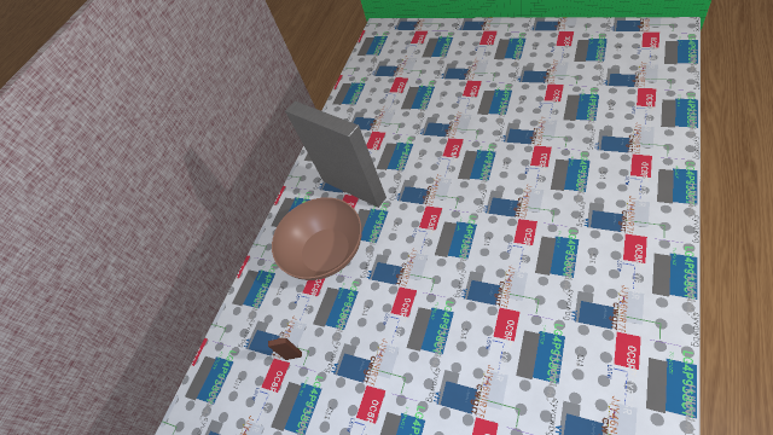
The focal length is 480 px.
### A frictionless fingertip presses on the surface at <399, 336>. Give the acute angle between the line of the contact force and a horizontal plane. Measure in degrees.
90

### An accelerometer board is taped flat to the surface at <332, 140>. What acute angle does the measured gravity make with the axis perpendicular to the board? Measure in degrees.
90

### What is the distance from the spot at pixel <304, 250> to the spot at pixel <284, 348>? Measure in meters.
0.223

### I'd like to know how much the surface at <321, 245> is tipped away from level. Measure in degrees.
0

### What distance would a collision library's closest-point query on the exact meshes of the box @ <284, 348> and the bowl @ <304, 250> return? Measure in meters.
0.116

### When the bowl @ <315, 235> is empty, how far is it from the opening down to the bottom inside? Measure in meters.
0.054

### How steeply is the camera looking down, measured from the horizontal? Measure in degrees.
54

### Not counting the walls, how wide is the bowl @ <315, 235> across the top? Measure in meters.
0.175

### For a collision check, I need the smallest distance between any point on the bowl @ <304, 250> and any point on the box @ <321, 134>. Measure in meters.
0.045

